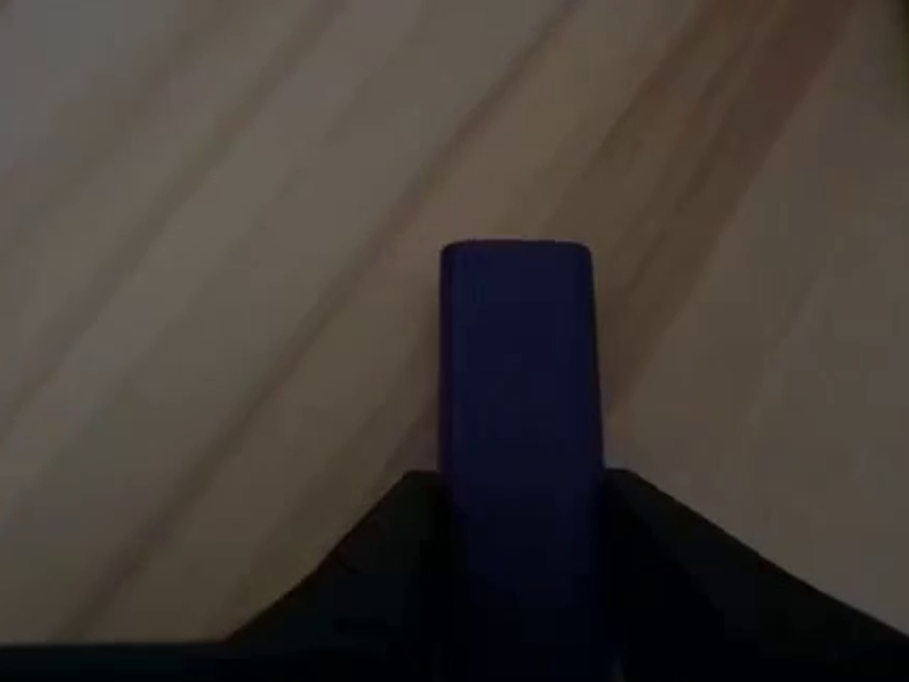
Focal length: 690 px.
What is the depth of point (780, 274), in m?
0.11
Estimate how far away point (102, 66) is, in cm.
11.1
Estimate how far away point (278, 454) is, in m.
0.10
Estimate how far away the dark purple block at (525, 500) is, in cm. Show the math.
Physical size ≈ 2.1 cm
Endpoints: (450, 501), (600, 500)
Size in the image = √((600 − 450)² + (501 − 500)²) = 150 px
Depth = focal length × physical size / size in the image = 690 × 2.1 / 150 = 9.7 cm
